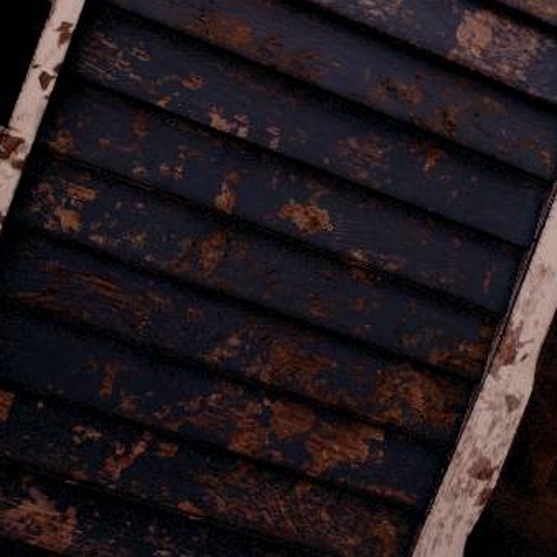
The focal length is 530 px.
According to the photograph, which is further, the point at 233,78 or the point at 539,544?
the point at 539,544

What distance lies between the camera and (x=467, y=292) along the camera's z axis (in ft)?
5.11

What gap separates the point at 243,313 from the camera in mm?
1554

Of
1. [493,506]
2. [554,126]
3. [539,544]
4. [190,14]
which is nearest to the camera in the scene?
[190,14]

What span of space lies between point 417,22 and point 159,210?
917 millimetres

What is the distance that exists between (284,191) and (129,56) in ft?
1.85

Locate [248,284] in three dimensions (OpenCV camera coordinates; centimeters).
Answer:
(-8, 1, 153)

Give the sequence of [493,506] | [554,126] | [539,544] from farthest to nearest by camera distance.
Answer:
1. [493,506]
2. [539,544]
3. [554,126]

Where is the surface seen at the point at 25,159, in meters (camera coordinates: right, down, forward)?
(-0.66, -0.32, 1.41)

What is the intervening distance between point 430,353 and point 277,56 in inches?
38.3

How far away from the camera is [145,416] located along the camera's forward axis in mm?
1572

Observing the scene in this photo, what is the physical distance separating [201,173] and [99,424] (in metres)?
0.77

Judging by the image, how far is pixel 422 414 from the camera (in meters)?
1.62

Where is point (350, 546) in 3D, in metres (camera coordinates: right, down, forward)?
(0.22, 0.79, 1.67)

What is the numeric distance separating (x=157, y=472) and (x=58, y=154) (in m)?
0.94

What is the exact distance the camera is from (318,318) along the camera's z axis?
1550mm

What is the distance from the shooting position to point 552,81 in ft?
4.83

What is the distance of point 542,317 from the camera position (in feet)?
5.15

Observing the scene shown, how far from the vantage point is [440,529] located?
165 centimetres

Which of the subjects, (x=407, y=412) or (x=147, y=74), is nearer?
(x=147, y=74)

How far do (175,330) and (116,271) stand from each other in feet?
0.77

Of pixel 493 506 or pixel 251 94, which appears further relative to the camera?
pixel 493 506

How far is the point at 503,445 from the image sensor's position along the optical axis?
5.33ft
